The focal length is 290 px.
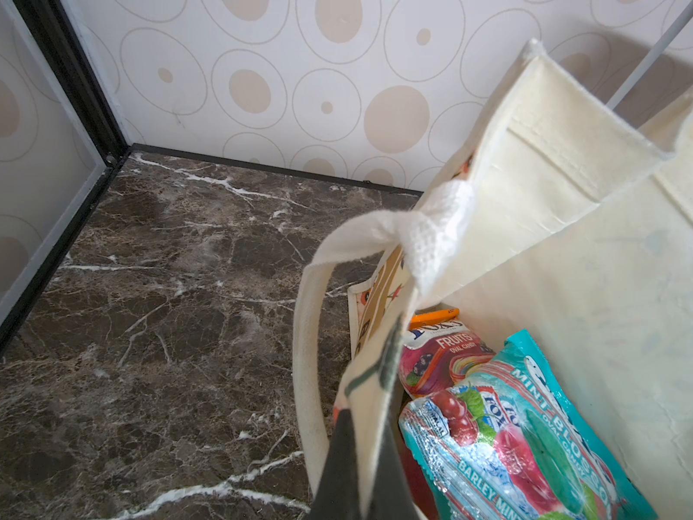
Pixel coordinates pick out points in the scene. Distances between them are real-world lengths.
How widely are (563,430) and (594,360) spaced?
0.178 ft

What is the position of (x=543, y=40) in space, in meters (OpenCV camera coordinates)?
(0.263, -0.272, 0.374)

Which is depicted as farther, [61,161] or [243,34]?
[61,161]

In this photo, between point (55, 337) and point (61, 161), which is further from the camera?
point (61, 161)

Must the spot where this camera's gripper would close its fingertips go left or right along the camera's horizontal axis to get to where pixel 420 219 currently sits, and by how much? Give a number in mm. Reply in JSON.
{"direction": "right", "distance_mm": 17}

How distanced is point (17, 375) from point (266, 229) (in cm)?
27.4

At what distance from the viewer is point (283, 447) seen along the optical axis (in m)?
0.285

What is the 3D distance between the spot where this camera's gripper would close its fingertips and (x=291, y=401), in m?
0.239

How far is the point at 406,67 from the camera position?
1.317 feet

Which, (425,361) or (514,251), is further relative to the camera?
(425,361)

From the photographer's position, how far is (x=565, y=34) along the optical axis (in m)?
0.366

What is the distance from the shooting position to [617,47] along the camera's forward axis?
376mm

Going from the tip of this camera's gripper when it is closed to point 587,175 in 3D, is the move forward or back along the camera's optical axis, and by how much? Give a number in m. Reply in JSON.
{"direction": "forward", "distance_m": 0.031}

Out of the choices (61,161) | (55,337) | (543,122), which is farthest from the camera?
(61,161)

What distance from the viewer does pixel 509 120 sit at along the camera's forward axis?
12.4 centimetres

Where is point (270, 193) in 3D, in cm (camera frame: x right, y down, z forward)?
(-11.7, -9.8, 46.1)

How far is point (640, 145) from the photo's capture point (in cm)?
10.8

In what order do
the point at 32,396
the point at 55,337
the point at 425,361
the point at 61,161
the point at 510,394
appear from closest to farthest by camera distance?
the point at 510,394
the point at 425,361
the point at 32,396
the point at 55,337
the point at 61,161

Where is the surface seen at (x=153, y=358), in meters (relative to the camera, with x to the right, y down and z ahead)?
(-0.198, 0.095, 0.308)

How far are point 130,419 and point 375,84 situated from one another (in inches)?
18.46

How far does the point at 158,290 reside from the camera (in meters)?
0.348

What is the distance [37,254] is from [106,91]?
0.229 m

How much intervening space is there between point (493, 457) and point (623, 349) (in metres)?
0.112

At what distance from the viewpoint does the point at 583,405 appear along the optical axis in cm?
21.5

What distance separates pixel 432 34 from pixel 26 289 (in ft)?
1.913

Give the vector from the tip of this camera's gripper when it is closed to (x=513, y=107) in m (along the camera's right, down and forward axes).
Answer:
(0.068, -0.112, 0.027)

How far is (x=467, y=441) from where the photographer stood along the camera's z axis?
0.164m
